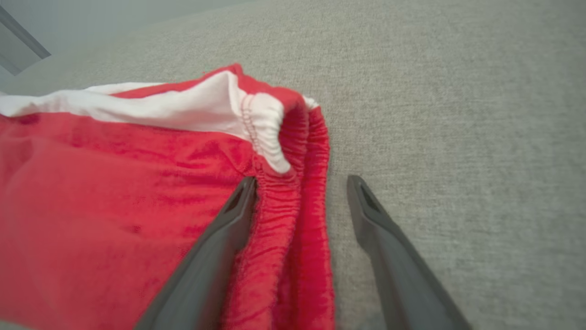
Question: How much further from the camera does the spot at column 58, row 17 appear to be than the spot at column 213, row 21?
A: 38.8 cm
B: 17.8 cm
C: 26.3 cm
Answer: A

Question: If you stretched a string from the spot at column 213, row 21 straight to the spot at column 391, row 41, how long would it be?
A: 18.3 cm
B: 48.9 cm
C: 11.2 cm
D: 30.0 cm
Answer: A

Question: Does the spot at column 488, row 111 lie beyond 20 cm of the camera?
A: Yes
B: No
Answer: B

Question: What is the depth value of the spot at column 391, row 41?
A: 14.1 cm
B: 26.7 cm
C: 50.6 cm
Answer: A

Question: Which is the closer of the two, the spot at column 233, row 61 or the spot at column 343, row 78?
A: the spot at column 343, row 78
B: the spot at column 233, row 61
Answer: A

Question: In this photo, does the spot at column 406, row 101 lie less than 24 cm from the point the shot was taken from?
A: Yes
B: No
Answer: A

